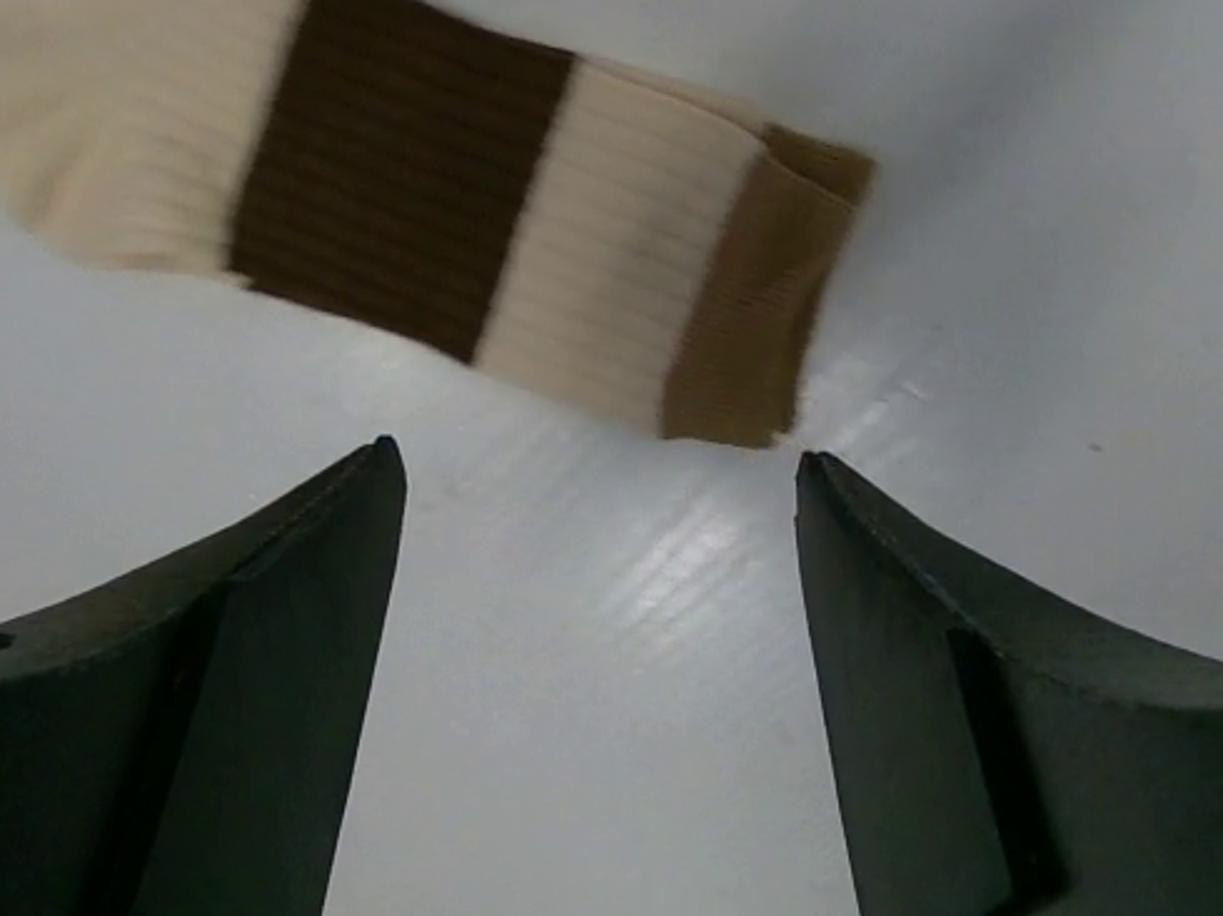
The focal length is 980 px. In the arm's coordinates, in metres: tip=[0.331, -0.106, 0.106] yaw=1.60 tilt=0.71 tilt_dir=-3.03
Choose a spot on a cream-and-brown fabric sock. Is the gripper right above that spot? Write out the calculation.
Cream-and-brown fabric sock: pixel (175, 96)
Spot straight below the gripper: (640, 364)
Offset right in the picture ≈ -0.109 m
Offset up in the picture ≈ 0.062 m
Picture right, in the arm's axes = (cos(yaw), sin(yaw)) = (cos(1.60), sin(1.60)) = (-0.029, 1.000)
Picture up, in the arm's axes = (-sin(yaw), cos(yaw)) = (-1.000, -0.029)
Move = offset right * picture right + offset up * picture up = -0.109 * (-0.029, 1.000) + 0.062 * (-1.000, -0.029) = (-0.059, -0.111) m
Goal = tip + move = (0.331, -0.106) + (-0.059, -0.111) = (0.272, -0.217) m
Distance to move = sqrt((-0.059)^2 + (-0.111)^2) = 0.126 m
Lined up (within 0.02 m)? 0.126 >= 0.02, so no
